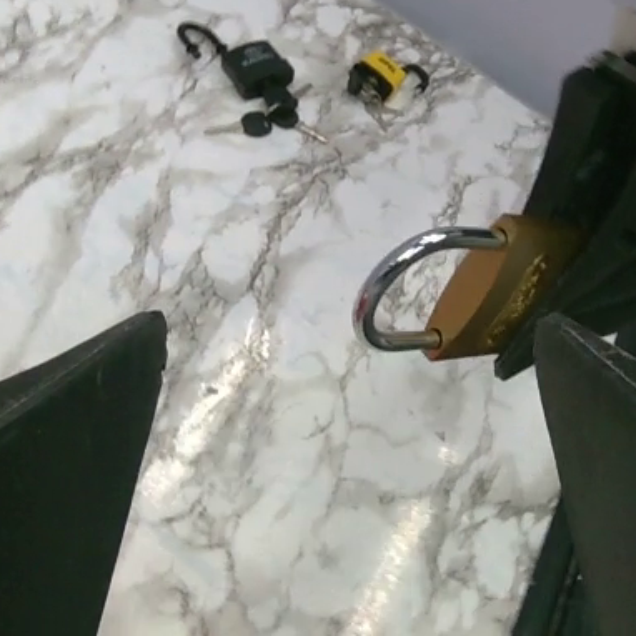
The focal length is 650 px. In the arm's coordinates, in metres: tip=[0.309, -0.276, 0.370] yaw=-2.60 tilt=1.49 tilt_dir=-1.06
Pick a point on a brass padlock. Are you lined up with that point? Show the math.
Brass padlock: pixel (521, 253)
Where the gripper would land if it went straight down: (181, 561)
Gap right in the picture ≈ 0.081 m
Gap up in the picture ≈ 0.066 m
Picture right, in the arm's axes = (cos(yaw), sin(yaw)) = (cos(-2.60), sin(-2.60)) = (-0.857, -0.516)
Picture up, in the arm's axes = (-sin(yaw), cos(yaw)) = (0.516, -0.857)
Move = gap right × picture right + gap up × picture up = 0.081 × (-0.857, -0.516) + 0.066 × (0.516, -0.857) = (-0.035, -0.098) m
New position = tip + move = (0.309, -0.276) + (-0.035, -0.098) = (0.274, -0.374) m
Length of the move = √((-0.035)² + (-0.098)²) = 0.104 m
Lined up (within 0.02 m)? 0.104 ≥ 0.02, so no
